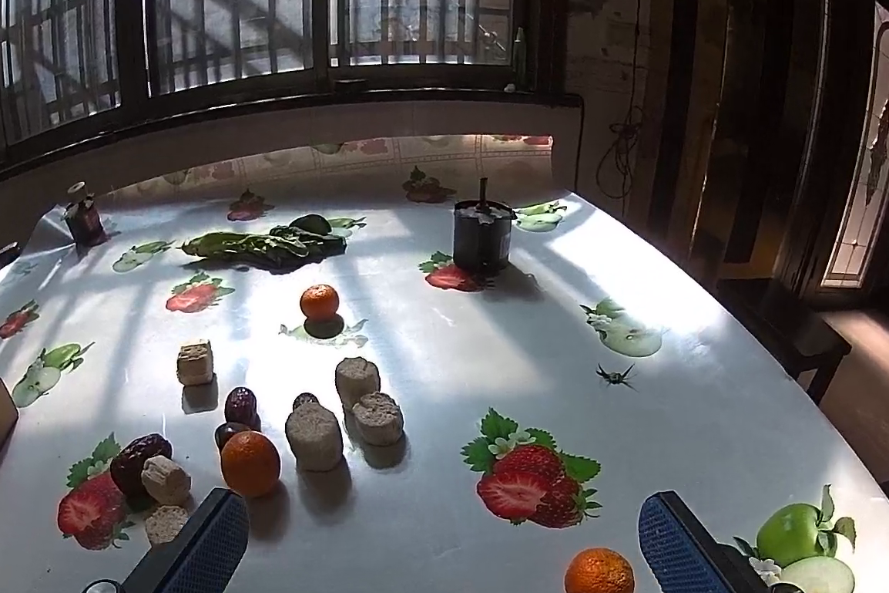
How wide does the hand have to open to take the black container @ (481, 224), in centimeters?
5.5 cm

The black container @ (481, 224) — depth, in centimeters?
43.2 cm

